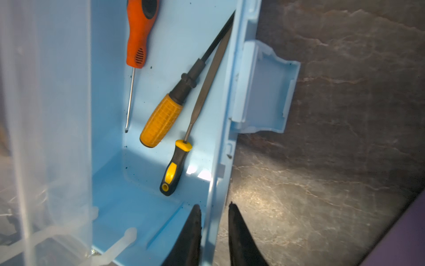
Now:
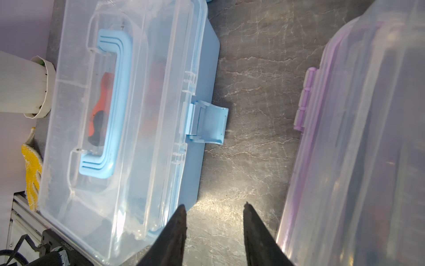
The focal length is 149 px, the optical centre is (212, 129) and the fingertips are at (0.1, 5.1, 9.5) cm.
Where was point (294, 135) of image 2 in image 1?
[405, 184]
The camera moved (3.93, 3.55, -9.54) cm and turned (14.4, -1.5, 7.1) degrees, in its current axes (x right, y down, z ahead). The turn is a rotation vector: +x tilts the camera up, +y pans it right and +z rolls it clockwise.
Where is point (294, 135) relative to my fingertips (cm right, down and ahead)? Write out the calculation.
Match in image 1: (405, 184)
Lens distortion: small
Corrected for the turn = (405, 184) rotated by (-14.4, 1.5, -7.1) degrees = (449, 205)
Shift in x = 449 - 294 = 155 px
Pixels from centre = 449 - 212 = 237 px
Depth = (focal length · move right - pixels from centre · move ahead) / shift = (149 · 3.93 - 237 · (-9.54)) / 155 = (585.57 - (-2260.98)) / 155 = 2846.55 / 155 = 18.4 cm
Right of the camera = (x - centre x) · depth / focal length = (294 - 212) · 18.4 / 149 = 10.1 cm
Down from the camera = (y - centre y) · depth / focal length = (135 - 129) · 18.4 / 149 = 0.7 cm
Offset = (right, down, depth) - fingertips = (10.1, 0.7, 18.4) - (0.1, 5.1, 9.5) = (10.0, -4.4, 8.9) cm
Would the fingertips close on that exact spot? no
